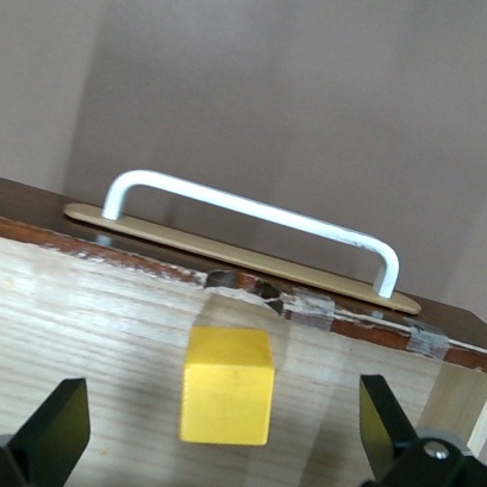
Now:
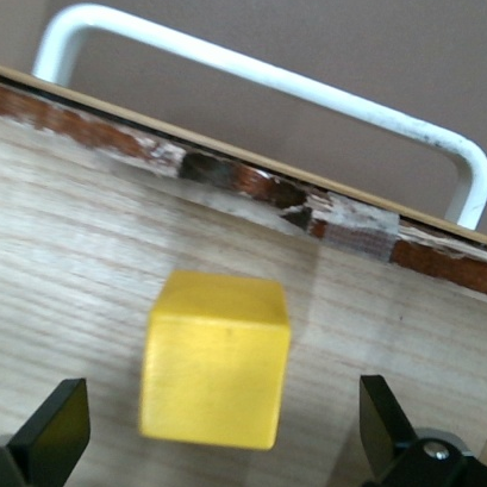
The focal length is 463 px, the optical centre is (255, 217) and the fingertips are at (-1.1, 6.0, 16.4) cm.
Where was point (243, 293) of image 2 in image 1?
[242, 343]
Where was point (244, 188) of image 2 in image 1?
[242, 286]
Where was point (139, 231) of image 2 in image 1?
[168, 300]
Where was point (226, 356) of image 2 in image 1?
[234, 388]
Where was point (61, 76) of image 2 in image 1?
[119, 213]
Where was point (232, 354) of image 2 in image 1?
[238, 386]
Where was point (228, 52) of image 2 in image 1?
[227, 196]
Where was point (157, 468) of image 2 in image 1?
[185, 462]
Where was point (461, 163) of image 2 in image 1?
[379, 256]
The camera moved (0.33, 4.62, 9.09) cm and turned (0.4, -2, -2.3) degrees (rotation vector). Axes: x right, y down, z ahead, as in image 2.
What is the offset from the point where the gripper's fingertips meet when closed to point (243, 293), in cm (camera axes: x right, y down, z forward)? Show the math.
Same point in image 1: (242, 343)
Lens distortion: small
With the camera's turn undone = (242, 343) rotated by (-0.4, 2, 2.3) degrees = (253, 346)
Parallax in y = 346 - 293 = 53 px
Pixels from centre = 346 - 217 = 129 px
Depth = (focal length · move down - pixels from centre · move ahead) / parallax = (463 · 4.62 - 129 · 9.09) / 53 = (2139.06 - 1172.61) / 53 = 966.45 / 53 = 18.2 cm
Right of the camera = (x - centre x) · depth / focal length = (243 - 255) · 18.2 / 463 = -0.5 cm
Down from the camera = (y - centre y) · depth / focal length = (293 - 217) · 18.2 / 463 = 3.0 cm
From the fingertips = (right, down, depth) - fingertips = (-0.5, 3.0, 18.2) - (-1.1, 6.0, 16.4) = (0.6, -3.0, 1.8) cm
Between the fingers? no
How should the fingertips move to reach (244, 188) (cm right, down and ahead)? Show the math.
Same point in image 1: (242, 286)
Lens distortion: small
With the camera's turn undone = (242, 286) rotated by (-0.4, 2, 2.3) degrees = (255, 289)
Parallax in y = 289 - 188 = 101 px
Pixels from centre = 289 - 217 = 72 px
Depth = (focal length · move down - pixels from centre · move ahead) / parallax = (463 · 4.62 - 72 · 9.09) / 101 = (2139.06 - 654.48) / 101 = 1484.58 / 101 = 14.7 cm
Right of the camera = (x - centre x) · depth / focal length = (244 - 255) · 14.7 / 463 = -0.3 cm
Down from the camera = (y - centre y) · depth / focal length = (188 - 217) · 14.7 / 463 = -0.9 cm
From the fingertips = (right, down, depth) - fingertips = (-0.3, -0.9, 14.7) - (-1.1, 6.0, 16.4) = (0.8, -6.9, -1.7) cm
Between the fingers? no
